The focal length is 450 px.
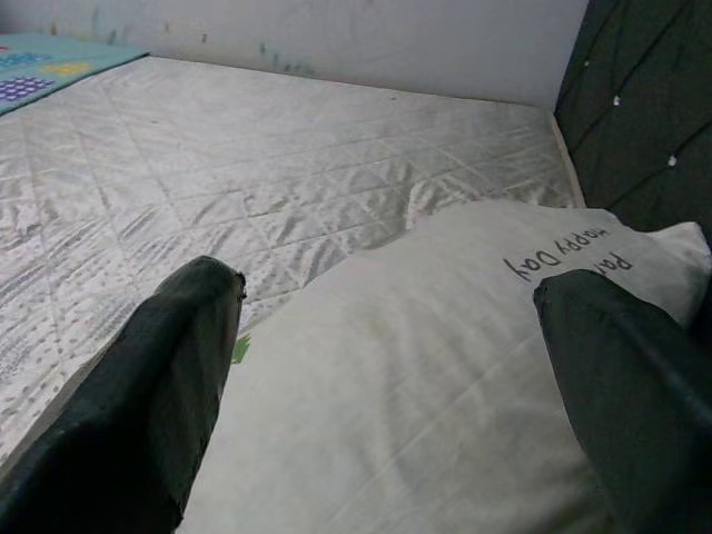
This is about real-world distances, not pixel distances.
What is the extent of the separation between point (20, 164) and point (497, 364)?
3.059ft

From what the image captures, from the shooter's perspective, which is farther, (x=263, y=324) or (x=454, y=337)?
(x=263, y=324)

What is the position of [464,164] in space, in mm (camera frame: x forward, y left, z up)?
(935, -222, 203)

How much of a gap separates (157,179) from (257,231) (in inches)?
10.00

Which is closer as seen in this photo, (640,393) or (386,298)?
(640,393)

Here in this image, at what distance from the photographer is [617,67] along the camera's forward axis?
0.797 metres

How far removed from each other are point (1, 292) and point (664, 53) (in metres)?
0.957

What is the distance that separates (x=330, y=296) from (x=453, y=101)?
964mm

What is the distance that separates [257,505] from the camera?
10.50 inches

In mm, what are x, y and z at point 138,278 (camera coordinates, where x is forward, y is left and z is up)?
(618, 300, -23)

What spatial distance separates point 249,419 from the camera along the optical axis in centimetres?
30.7

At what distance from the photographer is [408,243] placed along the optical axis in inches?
18.56

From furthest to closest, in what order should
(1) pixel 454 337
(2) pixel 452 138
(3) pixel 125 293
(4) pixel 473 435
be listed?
1. (2) pixel 452 138
2. (3) pixel 125 293
3. (1) pixel 454 337
4. (4) pixel 473 435

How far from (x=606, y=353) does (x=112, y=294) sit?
0.632m

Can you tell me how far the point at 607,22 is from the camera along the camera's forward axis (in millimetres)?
887

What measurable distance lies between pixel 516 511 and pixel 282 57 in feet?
4.392

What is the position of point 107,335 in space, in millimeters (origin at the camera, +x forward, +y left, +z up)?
(540, 300, -88)

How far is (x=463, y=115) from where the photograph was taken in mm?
1137

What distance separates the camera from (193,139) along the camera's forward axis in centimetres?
96.0

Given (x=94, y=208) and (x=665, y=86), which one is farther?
(x=94, y=208)

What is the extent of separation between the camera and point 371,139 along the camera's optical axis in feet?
3.288

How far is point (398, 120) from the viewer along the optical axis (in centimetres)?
109.1

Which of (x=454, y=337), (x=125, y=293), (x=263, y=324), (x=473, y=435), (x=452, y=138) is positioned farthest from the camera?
(x=452, y=138)
